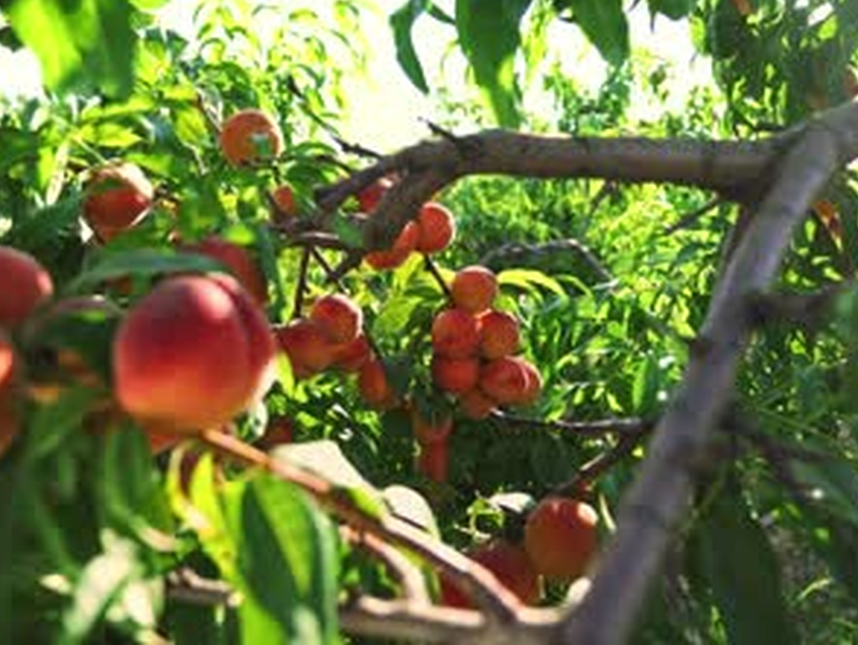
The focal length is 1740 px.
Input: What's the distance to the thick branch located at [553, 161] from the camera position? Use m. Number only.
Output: 1.30
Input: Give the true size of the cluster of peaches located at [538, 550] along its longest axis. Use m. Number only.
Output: 0.13
